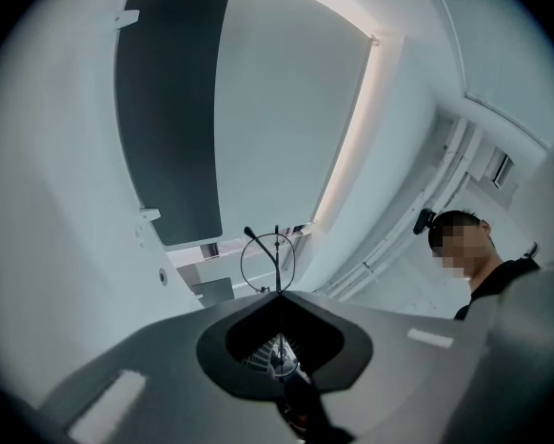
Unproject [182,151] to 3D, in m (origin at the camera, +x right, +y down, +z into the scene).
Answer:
(-0.241, -0.180, 0.311)

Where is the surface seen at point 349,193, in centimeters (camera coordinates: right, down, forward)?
(43.8, -17.1, 80.4)

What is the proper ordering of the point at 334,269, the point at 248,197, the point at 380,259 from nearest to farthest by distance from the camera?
the point at 248,197
the point at 380,259
the point at 334,269

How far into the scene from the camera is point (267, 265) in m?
1.305

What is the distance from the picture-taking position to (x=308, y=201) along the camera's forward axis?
0.920 meters

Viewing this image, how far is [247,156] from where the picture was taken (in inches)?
22.37

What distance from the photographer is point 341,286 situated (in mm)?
2006

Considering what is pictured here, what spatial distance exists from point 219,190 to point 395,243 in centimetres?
175.1

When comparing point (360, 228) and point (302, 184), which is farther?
point (360, 228)

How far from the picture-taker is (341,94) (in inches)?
20.33

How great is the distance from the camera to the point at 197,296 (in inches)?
30.16

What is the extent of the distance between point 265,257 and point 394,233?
1324 mm

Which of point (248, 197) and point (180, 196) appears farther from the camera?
point (248, 197)

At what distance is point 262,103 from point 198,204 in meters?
0.428

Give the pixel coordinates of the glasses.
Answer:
[278,258]

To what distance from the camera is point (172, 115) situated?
25.0 cm

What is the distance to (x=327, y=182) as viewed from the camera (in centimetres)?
87.5

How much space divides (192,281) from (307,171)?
1.095 meters
